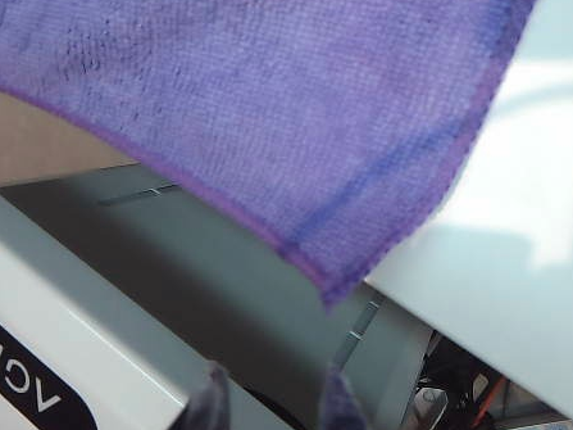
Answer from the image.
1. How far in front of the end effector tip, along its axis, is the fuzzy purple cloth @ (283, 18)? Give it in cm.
Roughly 8.2 cm
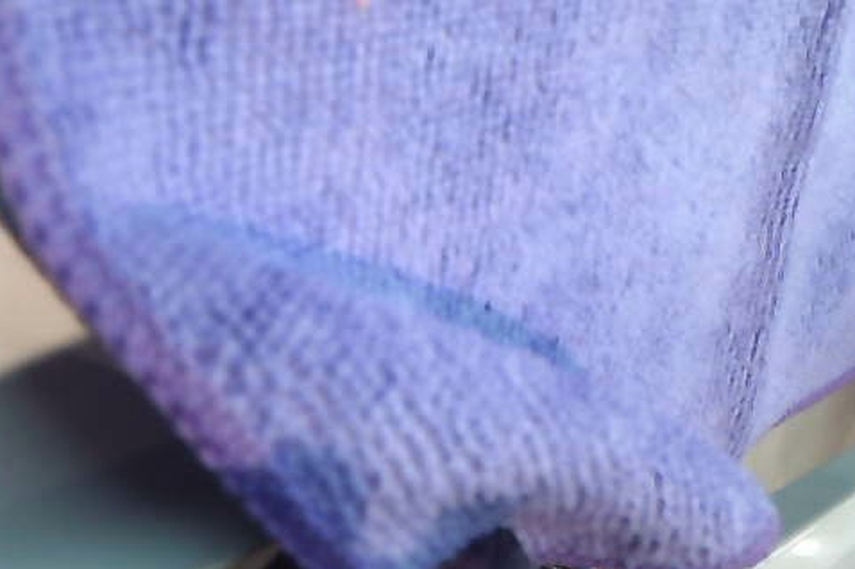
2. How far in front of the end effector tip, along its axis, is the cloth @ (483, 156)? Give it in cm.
Roughly 2.8 cm
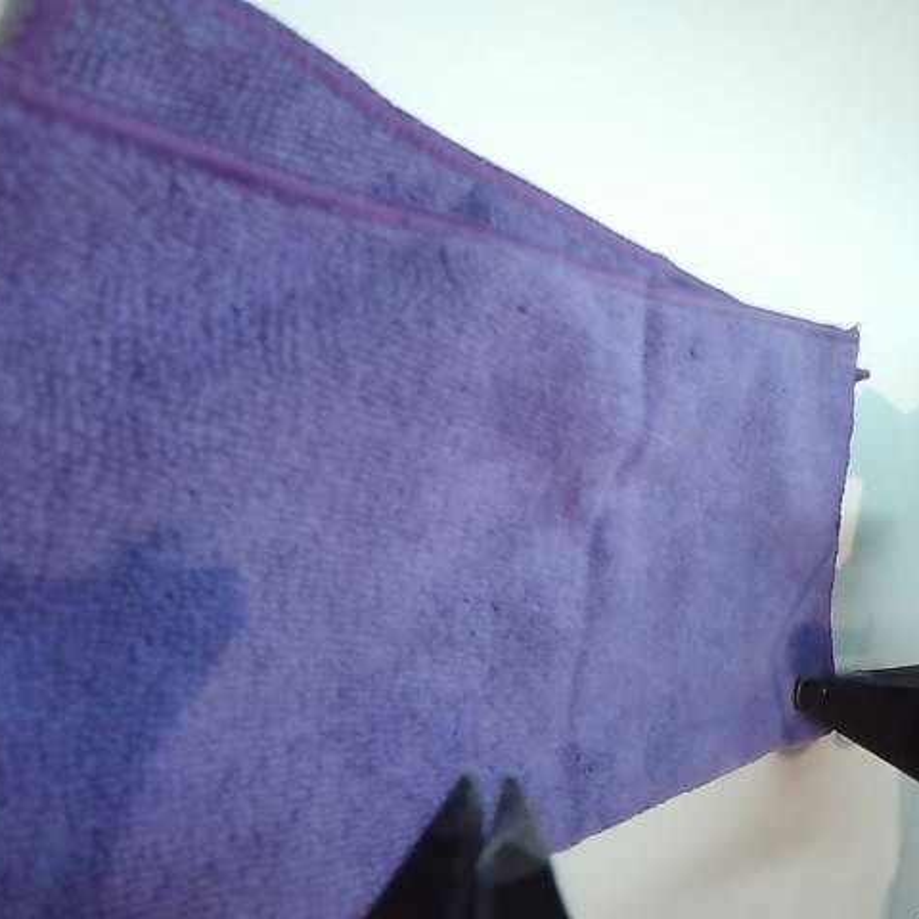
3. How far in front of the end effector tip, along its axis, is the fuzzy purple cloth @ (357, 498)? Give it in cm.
Roughly 6.0 cm
